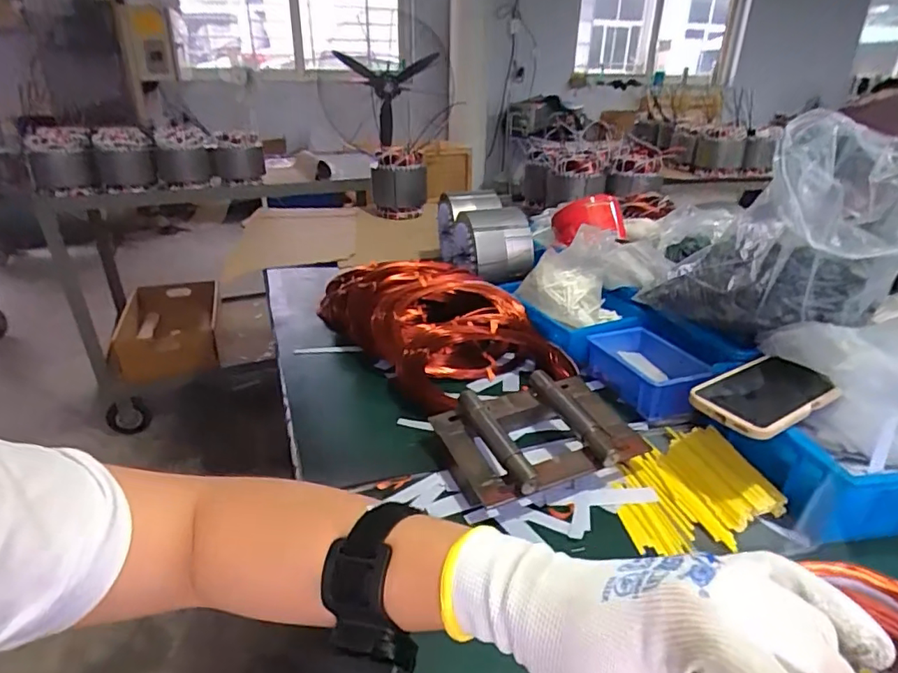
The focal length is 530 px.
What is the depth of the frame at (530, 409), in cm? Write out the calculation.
Edge pixels: (451, 474), (617, 413)
Physical size ≈ 18.7 cm
Size in the image = √((617 − 451)² + (474 − 413)²) = 177 px
Distance from the camera = focal length × physical size ÷ size in the image = 530 × 18.7 ÷ 177 = 56.0 cm
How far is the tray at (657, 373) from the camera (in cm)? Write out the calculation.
Edge pixels: (588, 348), (692, 409)
Physical size ≈ 15.3 cm
Size in the image = √((692 − 588)² + (409 − 348)²) = 121 px
Distance from the camera = focal length × physical size ÷ size in the image = 530 × 15.3 ÷ 121 = 67.0 cm
